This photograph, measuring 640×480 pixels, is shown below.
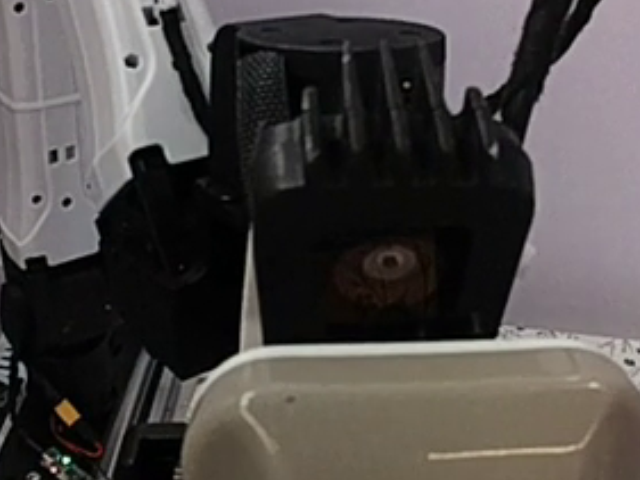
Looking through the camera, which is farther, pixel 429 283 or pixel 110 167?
pixel 110 167

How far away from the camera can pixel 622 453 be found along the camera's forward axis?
0.067m

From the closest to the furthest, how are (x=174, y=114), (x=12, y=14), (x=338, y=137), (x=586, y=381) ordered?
(x=586, y=381) < (x=338, y=137) < (x=174, y=114) < (x=12, y=14)

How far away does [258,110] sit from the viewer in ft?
0.612

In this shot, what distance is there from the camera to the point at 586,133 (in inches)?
25.64

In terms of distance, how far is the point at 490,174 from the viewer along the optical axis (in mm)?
89

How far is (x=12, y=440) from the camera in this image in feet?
1.624

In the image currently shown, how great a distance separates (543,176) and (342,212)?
62.0 centimetres

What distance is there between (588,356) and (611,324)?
74.2 centimetres

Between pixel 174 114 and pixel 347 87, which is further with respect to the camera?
pixel 174 114

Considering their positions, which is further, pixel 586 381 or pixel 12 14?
pixel 12 14

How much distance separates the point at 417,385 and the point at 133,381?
20.91 inches

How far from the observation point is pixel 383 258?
98 mm

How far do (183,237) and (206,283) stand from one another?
0.064 feet

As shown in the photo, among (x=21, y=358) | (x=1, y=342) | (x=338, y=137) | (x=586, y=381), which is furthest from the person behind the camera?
(x=1, y=342)

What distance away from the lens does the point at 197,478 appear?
70 mm

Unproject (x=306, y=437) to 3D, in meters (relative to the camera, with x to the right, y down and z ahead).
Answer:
(-0.001, 0.017, 0.066)

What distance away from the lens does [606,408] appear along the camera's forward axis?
0.067m

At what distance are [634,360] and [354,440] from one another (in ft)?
2.185

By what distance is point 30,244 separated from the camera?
16.82 inches

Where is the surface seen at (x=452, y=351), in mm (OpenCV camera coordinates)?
(12, 10, 71)

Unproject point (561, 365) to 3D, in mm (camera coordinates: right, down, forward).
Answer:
(22, 12, 70)
